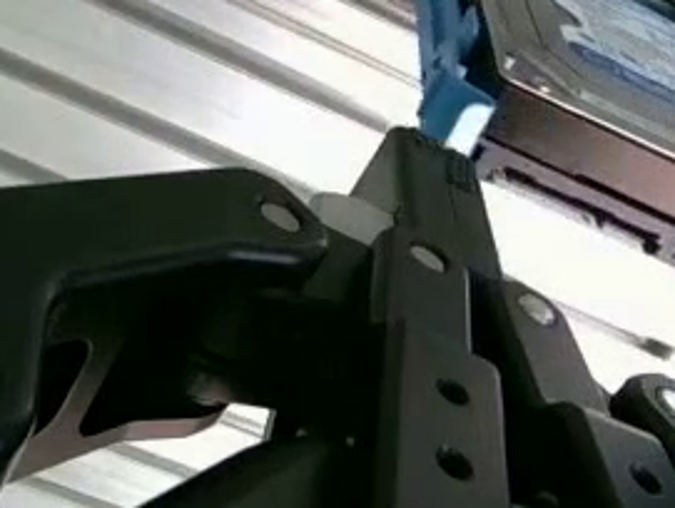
So which is further, the point at 125,21 or the point at 608,158? Reply in plain English.
I'd go with the point at 125,21.
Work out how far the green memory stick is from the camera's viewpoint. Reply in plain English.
This image doesn't seem to have a green memory stick in it.
What's the depth of the disk in this frame? Reply in plain English.
Close to 10.2 inches.
